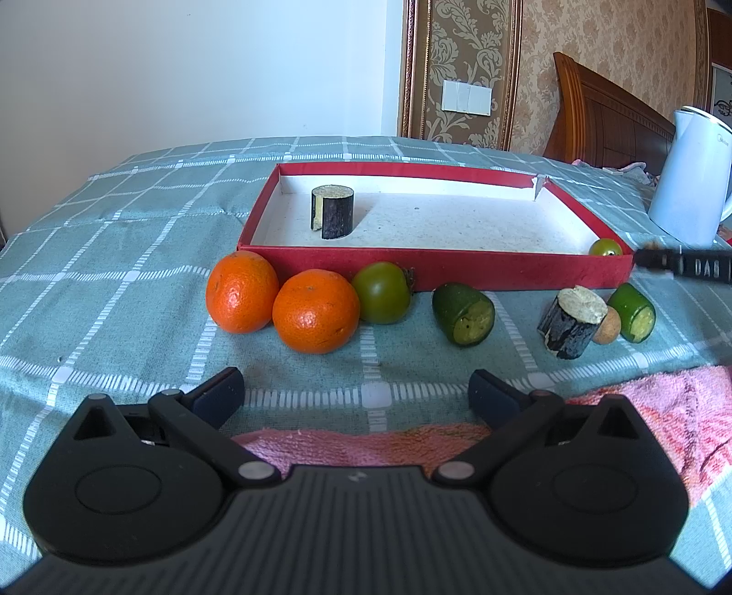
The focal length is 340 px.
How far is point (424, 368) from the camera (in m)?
0.168
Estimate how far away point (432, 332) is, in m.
0.190
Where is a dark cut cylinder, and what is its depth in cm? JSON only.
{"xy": [333, 212], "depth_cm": 25.9}
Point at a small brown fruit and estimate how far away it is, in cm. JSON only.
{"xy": [607, 326], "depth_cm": 17.0}
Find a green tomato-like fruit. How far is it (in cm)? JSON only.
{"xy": [382, 293], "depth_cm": 17.8}
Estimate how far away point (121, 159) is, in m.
0.691
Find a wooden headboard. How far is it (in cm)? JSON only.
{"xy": [604, 110], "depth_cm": 93.8}
